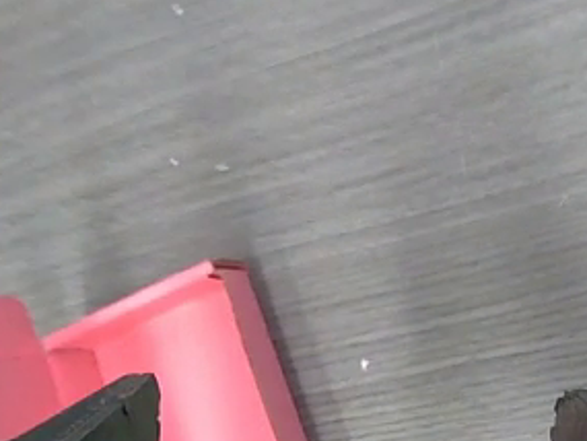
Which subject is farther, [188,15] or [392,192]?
[188,15]

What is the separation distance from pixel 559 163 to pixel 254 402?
136 mm

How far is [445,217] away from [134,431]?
6.13 inches

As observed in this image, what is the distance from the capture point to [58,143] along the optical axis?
342 mm

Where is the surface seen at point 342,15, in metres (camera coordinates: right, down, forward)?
(0.018, -0.071, 0.290)

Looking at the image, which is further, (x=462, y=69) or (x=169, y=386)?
(x=169, y=386)

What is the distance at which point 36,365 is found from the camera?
0.289 meters

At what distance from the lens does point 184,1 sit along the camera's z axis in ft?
1.051

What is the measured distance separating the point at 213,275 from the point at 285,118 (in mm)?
63

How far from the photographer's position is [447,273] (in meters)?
0.265

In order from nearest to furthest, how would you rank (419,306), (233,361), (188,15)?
1. (419,306)
2. (233,361)
3. (188,15)

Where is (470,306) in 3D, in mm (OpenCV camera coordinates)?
(58, 28, 260)

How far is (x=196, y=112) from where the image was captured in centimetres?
31.4

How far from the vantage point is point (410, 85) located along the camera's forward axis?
0.277 m

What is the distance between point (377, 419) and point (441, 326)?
0.039 metres

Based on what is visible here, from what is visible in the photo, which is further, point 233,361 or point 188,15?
point 188,15

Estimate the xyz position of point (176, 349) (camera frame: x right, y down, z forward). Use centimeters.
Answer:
(-4.4, 4.9, 30.8)

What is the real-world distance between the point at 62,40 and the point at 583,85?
20.8cm

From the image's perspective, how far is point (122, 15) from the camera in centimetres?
33.3

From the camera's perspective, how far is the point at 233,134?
0.306 m

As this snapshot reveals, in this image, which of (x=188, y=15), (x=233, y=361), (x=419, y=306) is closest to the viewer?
(x=419, y=306)

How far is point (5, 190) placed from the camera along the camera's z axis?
0.353 metres

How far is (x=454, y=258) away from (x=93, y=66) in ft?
0.549
